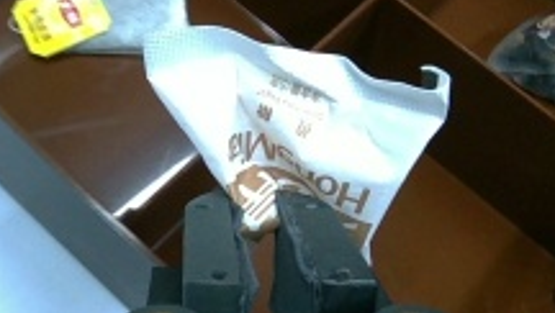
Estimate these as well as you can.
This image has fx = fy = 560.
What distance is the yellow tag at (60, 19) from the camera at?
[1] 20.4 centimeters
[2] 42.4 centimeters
[1]
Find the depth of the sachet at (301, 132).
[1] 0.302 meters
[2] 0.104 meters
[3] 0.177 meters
[2]
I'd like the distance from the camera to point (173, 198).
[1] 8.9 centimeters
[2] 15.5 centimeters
[2]
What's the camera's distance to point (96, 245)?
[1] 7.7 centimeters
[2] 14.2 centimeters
[2]
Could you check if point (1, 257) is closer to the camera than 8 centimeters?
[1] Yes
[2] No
[2]
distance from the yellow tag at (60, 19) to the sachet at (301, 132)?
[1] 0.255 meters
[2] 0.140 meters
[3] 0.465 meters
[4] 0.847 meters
[2]
